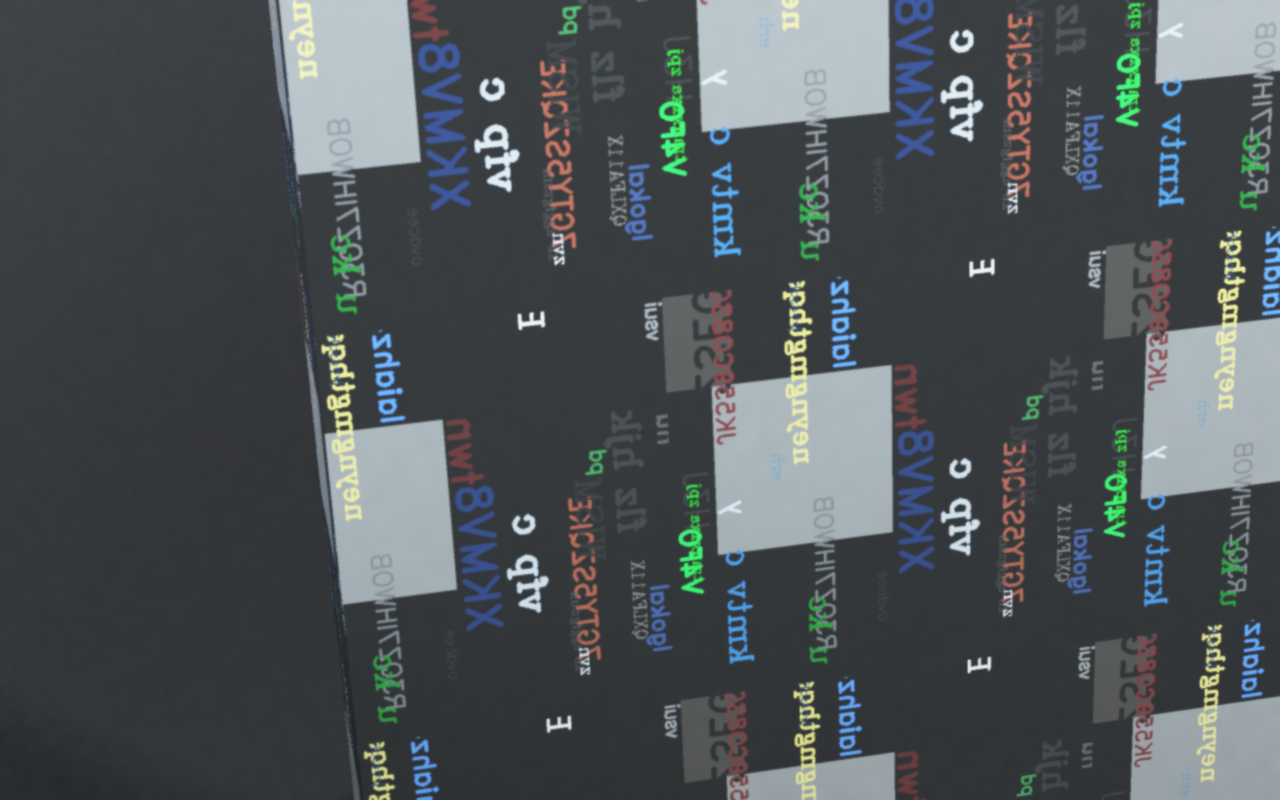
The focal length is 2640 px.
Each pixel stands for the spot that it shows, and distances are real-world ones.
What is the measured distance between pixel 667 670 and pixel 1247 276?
0.434ft

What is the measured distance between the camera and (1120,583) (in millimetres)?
516

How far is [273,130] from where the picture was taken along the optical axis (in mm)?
671

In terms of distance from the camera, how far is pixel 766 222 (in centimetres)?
47.2

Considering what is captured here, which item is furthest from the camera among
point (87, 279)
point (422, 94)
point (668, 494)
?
point (87, 279)

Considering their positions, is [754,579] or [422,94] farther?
[754,579]

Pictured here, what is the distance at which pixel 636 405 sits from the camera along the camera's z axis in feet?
1.578

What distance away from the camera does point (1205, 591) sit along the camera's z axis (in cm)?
52.1

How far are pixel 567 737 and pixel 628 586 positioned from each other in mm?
34

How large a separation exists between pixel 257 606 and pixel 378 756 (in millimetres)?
220

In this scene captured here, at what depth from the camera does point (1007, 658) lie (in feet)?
1.701

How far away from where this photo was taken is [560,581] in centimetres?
49.3

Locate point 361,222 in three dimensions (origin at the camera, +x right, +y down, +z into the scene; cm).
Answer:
(-4.8, -3.1, 45.7)

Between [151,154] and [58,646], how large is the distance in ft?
0.427

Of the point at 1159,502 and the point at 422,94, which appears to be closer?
the point at 422,94

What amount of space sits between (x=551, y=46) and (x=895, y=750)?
6.36 inches

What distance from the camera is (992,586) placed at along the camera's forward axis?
1.677 feet

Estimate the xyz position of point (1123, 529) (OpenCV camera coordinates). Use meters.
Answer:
(0.094, 0.025, 0.512)

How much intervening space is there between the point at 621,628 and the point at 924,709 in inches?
2.57

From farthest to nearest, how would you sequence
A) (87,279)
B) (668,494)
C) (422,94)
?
(87,279)
(668,494)
(422,94)

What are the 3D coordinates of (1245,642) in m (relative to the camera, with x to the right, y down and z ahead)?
(0.121, 0.048, 0.528)

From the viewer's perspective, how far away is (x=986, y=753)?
526 millimetres

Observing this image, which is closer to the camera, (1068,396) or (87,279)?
(1068,396)
